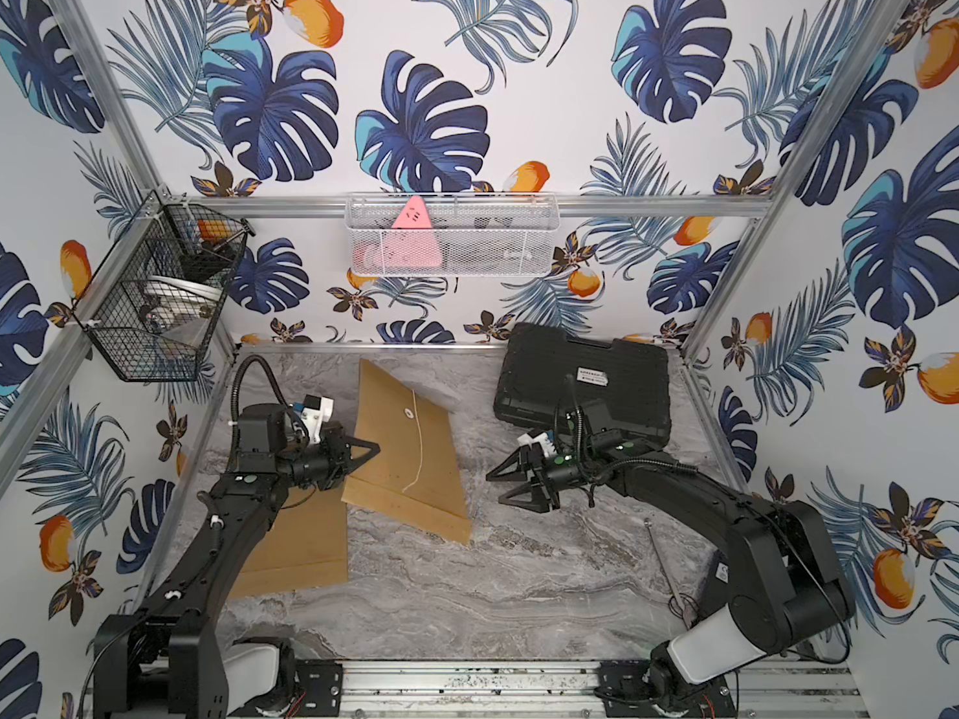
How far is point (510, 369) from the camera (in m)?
1.100
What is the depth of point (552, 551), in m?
0.908
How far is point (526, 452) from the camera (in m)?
0.788
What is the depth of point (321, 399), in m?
0.794
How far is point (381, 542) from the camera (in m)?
0.918
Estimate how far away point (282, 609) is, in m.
0.842
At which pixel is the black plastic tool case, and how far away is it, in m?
(618, 386), 1.068 m
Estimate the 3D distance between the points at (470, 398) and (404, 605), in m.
0.493
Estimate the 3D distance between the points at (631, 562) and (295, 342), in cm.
95.5
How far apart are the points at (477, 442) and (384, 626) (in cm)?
41.6
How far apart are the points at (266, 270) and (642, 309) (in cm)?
90.7
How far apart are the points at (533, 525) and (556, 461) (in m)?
0.223
